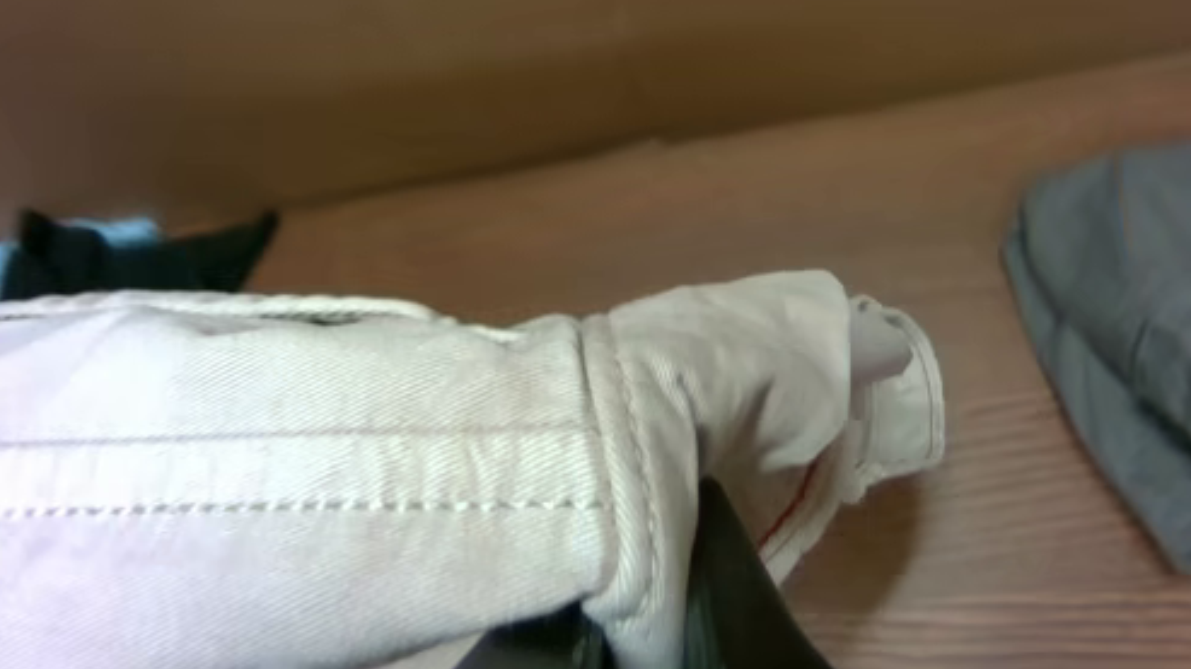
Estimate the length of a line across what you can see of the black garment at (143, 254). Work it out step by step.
Real size ≈ 23.7 cm
Endpoints: (13, 254), (259, 254)
Apparent size = 259 - 13 = 246 px
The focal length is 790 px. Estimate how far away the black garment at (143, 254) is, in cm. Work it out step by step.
Distance from the camera = focal length * real size / apparent size = 790 * 23.7 / 246 = 76.1 cm
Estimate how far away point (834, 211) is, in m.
0.625
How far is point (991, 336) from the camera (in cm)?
55.0
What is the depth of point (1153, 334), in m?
0.444
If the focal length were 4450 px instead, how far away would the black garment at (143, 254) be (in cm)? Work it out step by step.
Distance from the camera = focal length * real size / apparent size = 4450 * 23.7 / 246 = 428.7 cm
